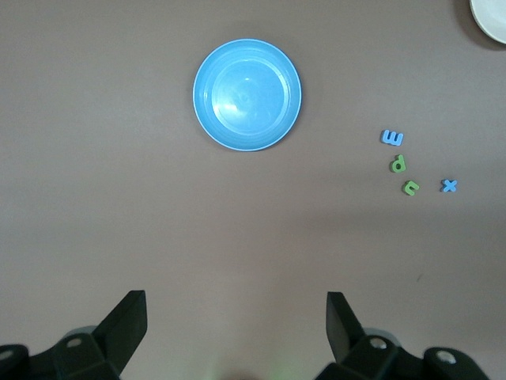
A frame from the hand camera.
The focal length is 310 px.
[request] Tapping the blue x-shaped letter on its right edge sends it which way, toward the centre or away from the centre of the image?
[reply] toward the centre
[request] If I flick the blue x-shaped letter sideways toward whichever left-or-right border of the image is farthest, does it go left or right?
[reply] left
